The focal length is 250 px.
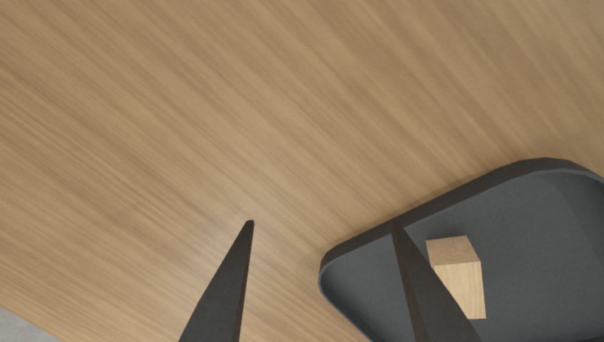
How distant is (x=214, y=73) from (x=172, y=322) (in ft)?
1.17

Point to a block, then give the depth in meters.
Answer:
(459, 273), 0.178 meters

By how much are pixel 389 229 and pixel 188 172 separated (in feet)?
0.57

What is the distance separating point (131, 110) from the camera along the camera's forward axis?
0.20 meters

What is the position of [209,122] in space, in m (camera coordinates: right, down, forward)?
(-0.071, -0.037, 0.190)

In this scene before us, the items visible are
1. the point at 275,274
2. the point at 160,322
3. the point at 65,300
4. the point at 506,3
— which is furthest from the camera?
the point at 65,300

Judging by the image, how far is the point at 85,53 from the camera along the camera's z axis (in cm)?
18.2

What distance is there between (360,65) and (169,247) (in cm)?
26.3

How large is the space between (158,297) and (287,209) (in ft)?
0.81

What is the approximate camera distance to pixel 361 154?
0.18 m

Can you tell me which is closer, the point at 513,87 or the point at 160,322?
the point at 513,87

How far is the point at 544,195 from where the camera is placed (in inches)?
6.53

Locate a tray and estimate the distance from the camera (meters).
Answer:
[514,247], 0.189 meters

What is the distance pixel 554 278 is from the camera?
0.20 metres

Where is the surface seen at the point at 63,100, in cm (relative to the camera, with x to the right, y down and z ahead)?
(-19.7, -5.8, 20.6)

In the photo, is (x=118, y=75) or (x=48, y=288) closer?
(x=118, y=75)

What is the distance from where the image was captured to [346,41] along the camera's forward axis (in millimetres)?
147

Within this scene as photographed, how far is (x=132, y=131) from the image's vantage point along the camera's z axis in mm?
208

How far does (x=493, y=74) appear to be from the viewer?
0.464ft
